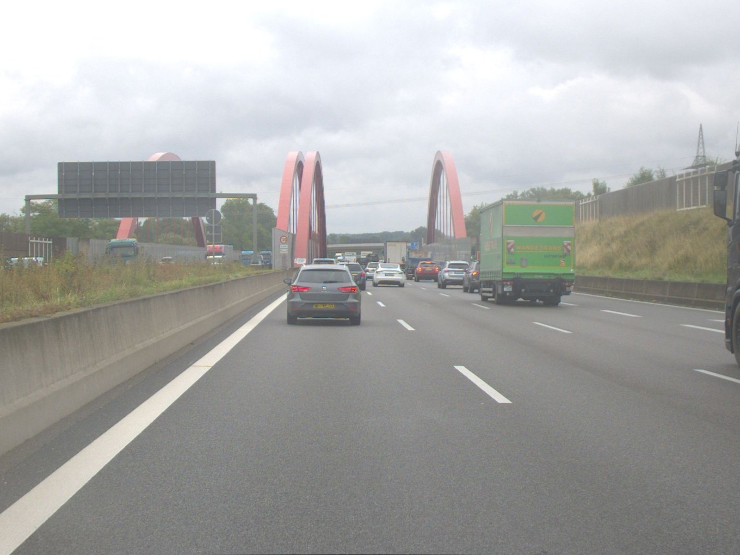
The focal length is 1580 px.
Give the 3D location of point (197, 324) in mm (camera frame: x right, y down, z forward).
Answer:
(-3057, 825, 28115)

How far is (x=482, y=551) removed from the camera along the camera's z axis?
837 centimetres

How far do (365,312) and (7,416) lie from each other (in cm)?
2270

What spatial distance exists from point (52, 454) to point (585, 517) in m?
4.58

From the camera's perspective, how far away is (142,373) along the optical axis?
19570 mm

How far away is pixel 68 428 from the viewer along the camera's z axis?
46.1 ft

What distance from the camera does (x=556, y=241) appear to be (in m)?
54.7

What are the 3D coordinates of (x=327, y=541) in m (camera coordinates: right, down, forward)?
(-0.23, 1.44, 8.68)

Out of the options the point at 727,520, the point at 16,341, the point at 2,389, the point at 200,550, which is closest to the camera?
the point at 200,550

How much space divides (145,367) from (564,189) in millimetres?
36199

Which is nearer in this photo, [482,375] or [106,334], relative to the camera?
[106,334]

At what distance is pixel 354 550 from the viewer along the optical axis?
27.3 feet

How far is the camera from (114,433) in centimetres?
1358

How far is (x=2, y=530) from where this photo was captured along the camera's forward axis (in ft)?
28.7

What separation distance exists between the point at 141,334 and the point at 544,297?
38.3 m

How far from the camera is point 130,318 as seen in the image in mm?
19511

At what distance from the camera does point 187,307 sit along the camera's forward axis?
26.7 metres

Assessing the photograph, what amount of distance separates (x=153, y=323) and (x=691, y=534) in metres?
13.7

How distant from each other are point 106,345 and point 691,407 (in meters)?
6.35

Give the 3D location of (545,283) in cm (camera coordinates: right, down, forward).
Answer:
(607, 20, 5487)

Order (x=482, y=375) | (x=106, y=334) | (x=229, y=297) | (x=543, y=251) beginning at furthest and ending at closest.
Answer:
(x=543, y=251) > (x=229, y=297) > (x=482, y=375) > (x=106, y=334)

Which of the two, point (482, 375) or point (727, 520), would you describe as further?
point (482, 375)

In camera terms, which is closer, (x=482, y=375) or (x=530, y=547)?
(x=530, y=547)
